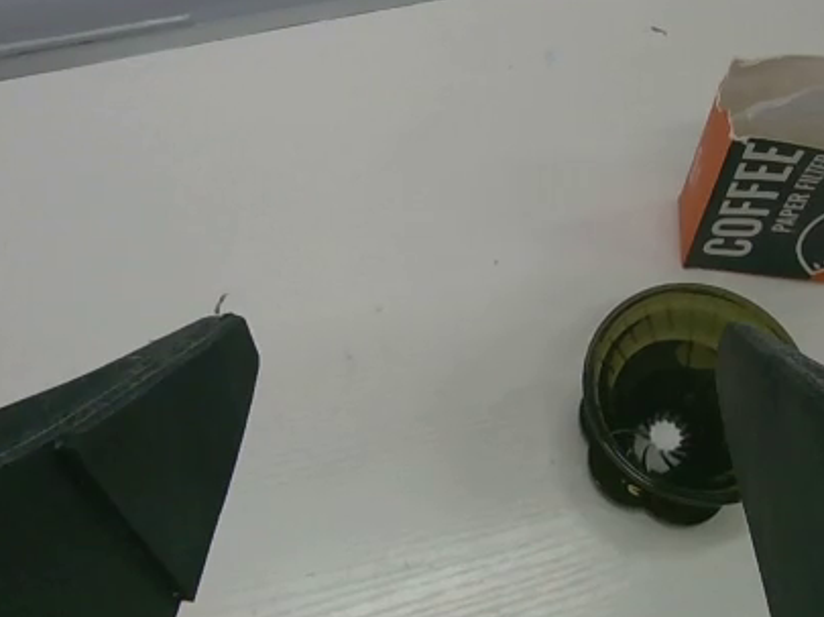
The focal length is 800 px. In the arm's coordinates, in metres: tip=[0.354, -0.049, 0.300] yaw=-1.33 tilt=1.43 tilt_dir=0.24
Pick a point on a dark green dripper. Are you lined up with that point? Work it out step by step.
Dark green dripper: at (666, 400)
Going straight down, the gripper lands at: (487, 572)
Error right in the picture ≈ 0.096 m
Error up in the picture ≈ 0.088 m
Picture right, in the arm's axes = (cos(yaw), sin(yaw)) = (cos(-1.33), sin(-1.33)) = (0.238, -0.971)
Picture up, in the arm's axes = (-sin(yaw), cos(yaw)) = (0.971, 0.238)
Move = error right × picture right + error up × picture up = 0.096 × (0.238, -0.971) + 0.088 × (0.971, 0.238) = (0.108, -0.072) m
Goal = tip + move = (0.354, -0.049) + (0.108, -0.072) = (0.462, -0.121) m
Length of the move = √(0.108² + (-0.072)²) = 0.130 m
Lined up (within 0.02 m)? 0.130 ≥ 0.02, so no
